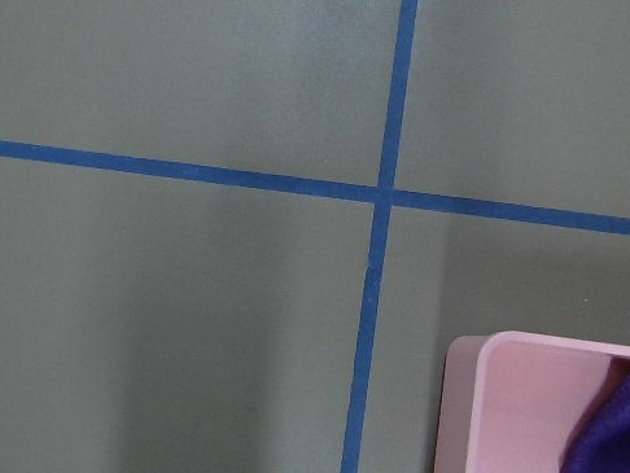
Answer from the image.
What's the range from the camera to pixel 467,40 in cm? -> Maybe 38.0 centimetres.
what is distance between pixel 443,254 and pixel 298,115
[cm] -> Looks like 12.4 centimetres.
How far apart, point to point, are pixel 256,237 and pixel 9,403 in cm? -> I get 18.3 centimetres.
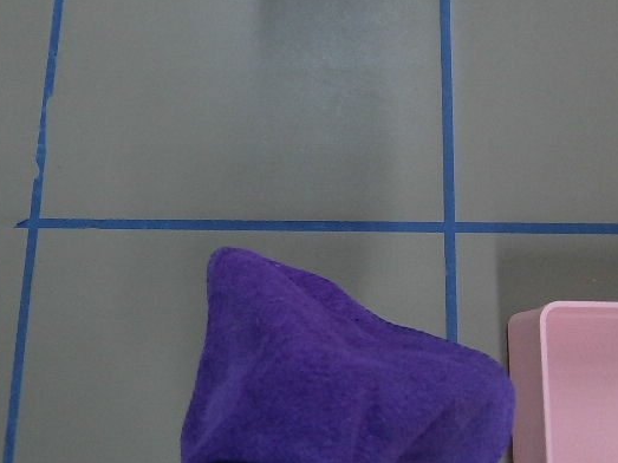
What's the range from the camera to pixel 421,380 in cm? -> Maybe 16.4 centimetres.
what is distance between pixel 332,175 and pixel 514,150
[cm] -> Looks like 17.4 centimetres.
How far apart, point to point, are pixel 121,123 and pixel 83,64 in cm? -> I get 7.8 centimetres.
